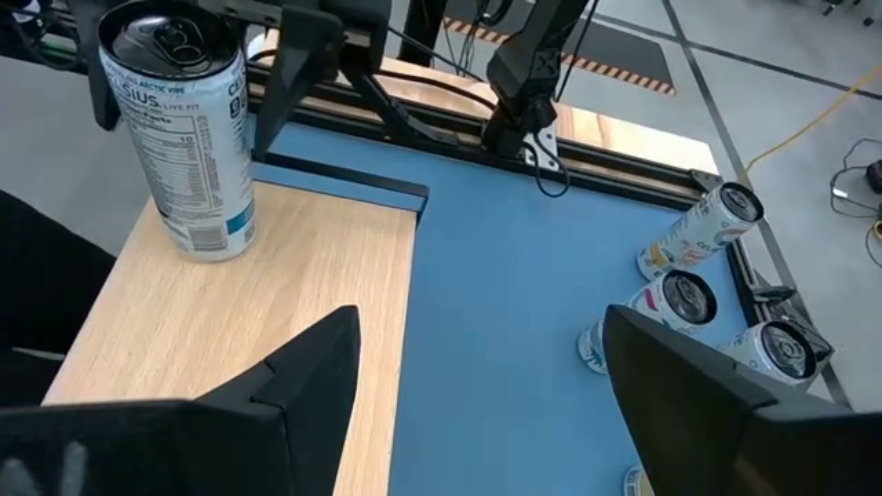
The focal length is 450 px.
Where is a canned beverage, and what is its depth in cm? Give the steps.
Location: (726, 212)
Opposite edges: (642, 274), (752, 193)
Size in the image = sqrt((752 - 642)**2 + (274 - 193)**2) = 137 px
Real size ~ 15.7 cm
Depth = focal length * real size / size in the image = 450 * 15.7 / 137 = 51.6 cm
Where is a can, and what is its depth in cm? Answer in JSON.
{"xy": [170, 50], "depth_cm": 18.5}
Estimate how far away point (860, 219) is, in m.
2.42
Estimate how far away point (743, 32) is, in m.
3.23
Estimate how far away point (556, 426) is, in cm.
46.0
